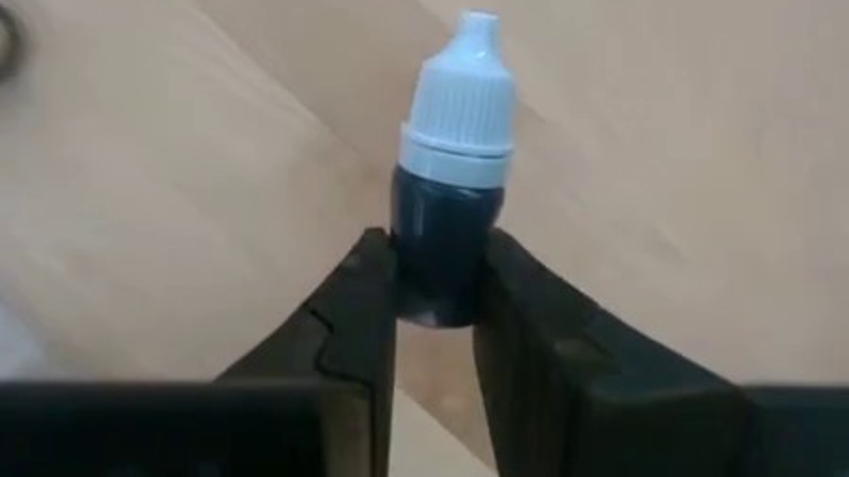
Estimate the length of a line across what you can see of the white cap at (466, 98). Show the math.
Physical size ≈ 1.5 cm
Edge pixels: (415, 94), (515, 103)
Apparent size = √((515 − 415)² + (103 − 94)²) = 100 px
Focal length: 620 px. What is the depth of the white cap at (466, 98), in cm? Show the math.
Distance = focal length × physical size ÷ apparent size = 620 × 1.5 ÷ 100 = 9.3 cm
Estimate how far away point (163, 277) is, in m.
0.20
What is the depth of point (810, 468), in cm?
3.6
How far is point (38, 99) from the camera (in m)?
0.19
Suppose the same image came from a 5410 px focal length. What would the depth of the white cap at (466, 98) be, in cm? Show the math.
Distance = focal length × physical size ÷ apparent size = 5410 × 1.5 ÷ 100 = 81.2 cm
